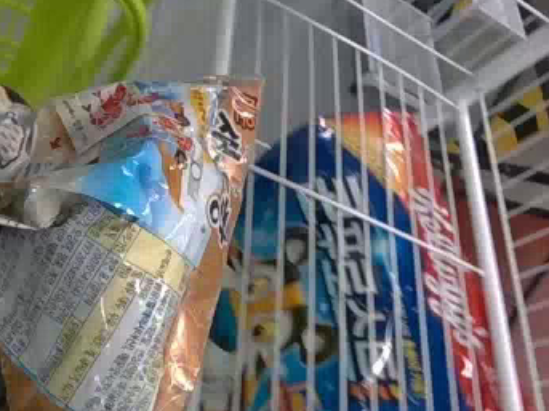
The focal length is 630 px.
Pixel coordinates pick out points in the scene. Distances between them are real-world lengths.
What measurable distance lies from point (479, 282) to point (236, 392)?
206 millimetres

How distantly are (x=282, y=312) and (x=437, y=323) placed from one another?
115 mm

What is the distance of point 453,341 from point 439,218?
0.326 ft

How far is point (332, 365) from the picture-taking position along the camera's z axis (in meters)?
0.464

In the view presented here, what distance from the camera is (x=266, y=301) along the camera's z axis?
0.511m

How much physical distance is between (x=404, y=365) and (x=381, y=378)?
0.059ft

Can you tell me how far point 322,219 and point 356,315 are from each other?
0.082 m

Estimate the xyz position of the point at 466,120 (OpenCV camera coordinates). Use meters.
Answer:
(0.171, -0.076, 0.586)

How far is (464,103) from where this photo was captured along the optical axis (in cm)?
59.1

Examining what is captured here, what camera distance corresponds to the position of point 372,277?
0.476 m

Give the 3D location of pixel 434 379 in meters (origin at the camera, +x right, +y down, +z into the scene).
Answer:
(0.110, 0.121, 0.448)

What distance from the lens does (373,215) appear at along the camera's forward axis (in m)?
0.493

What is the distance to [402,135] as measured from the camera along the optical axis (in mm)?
541

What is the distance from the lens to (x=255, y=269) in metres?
0.528

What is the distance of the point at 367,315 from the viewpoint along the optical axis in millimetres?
468

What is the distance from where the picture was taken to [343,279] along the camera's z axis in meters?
0.483

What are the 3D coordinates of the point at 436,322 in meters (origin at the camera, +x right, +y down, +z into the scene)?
(0.115, 0.085, 0.467)

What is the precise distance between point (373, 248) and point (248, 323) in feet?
0.387
